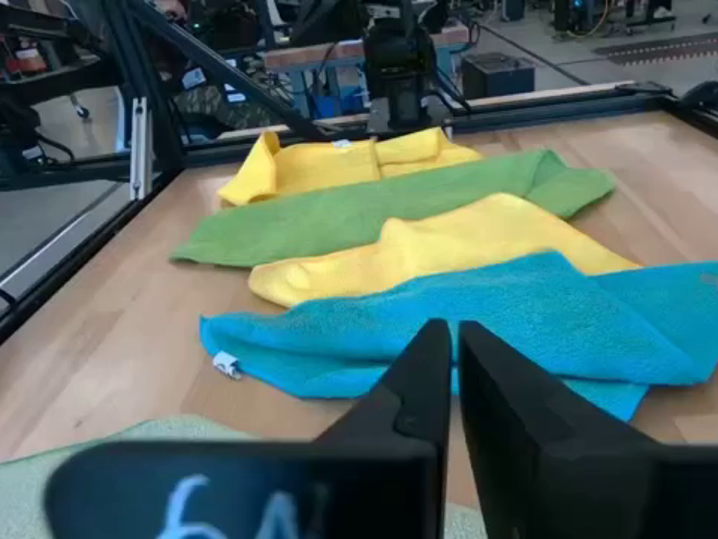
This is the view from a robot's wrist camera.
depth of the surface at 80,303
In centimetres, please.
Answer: The depth is 46.2 cm.
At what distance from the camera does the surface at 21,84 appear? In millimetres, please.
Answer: The depth is 734 mm.
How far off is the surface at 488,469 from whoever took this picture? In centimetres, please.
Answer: I'd say 7.8 cm.
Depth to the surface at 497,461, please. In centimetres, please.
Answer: Estimated at 7.4 cm.
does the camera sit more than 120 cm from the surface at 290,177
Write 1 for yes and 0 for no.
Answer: 0
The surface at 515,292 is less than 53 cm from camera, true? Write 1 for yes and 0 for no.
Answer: 1
